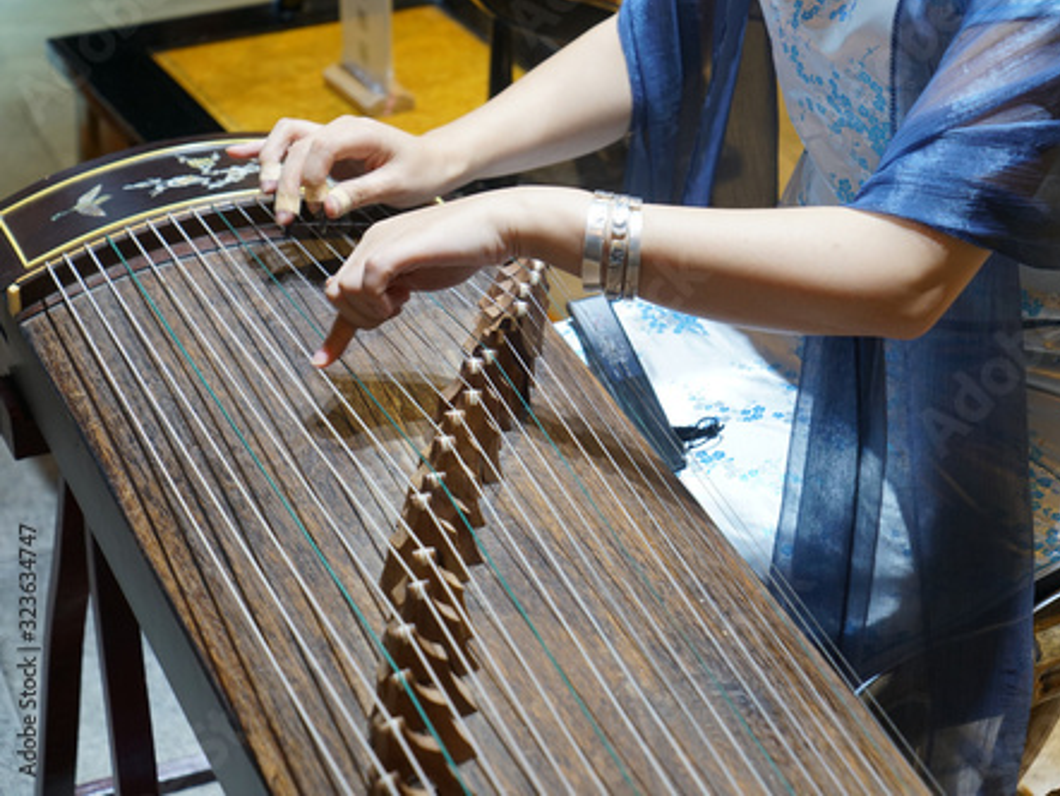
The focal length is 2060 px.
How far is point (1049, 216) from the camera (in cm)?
118.7
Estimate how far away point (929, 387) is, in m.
1.311
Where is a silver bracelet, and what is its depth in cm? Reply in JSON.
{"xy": [634, 252], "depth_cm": 121.6}
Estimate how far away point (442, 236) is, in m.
1.208
